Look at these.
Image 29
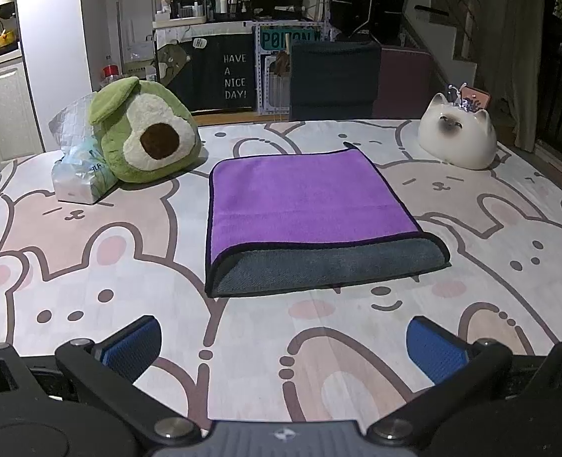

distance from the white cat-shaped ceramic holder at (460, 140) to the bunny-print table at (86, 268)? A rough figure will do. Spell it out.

six hundred seventy-three millimetres

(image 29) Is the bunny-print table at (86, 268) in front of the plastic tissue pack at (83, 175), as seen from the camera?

yes

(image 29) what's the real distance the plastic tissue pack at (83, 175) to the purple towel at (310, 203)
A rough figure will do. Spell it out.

three hundred sixty millimetres

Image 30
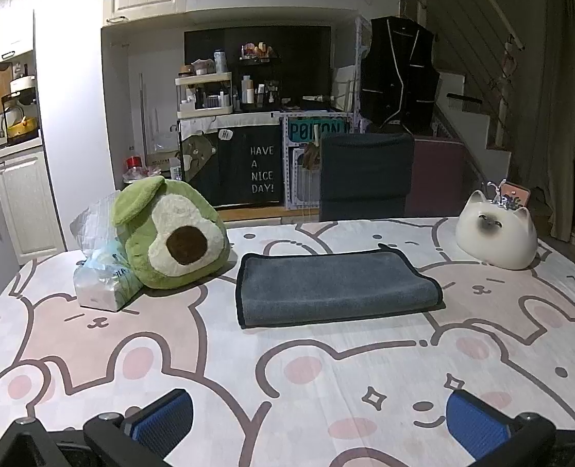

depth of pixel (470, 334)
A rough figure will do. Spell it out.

four hundred seventy-seven millimetres

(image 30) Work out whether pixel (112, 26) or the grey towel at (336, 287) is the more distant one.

pixel (112, 26)

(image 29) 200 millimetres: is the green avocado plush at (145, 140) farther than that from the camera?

yes

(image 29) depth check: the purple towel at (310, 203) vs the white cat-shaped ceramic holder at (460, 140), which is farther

the white cat-shaped ceramic holder

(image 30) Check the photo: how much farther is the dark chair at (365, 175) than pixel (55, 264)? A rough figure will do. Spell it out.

seven hundred thirty-seven millimetres

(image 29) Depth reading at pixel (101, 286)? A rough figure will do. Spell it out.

four hundred ten millimetres

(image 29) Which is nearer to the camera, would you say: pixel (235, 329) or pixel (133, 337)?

pixel (133, 337)

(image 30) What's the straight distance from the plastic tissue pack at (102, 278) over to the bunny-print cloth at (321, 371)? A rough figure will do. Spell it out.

three hundred fifty-four millimetres

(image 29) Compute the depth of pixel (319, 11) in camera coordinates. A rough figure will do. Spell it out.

two thousand twenty-six millimetres

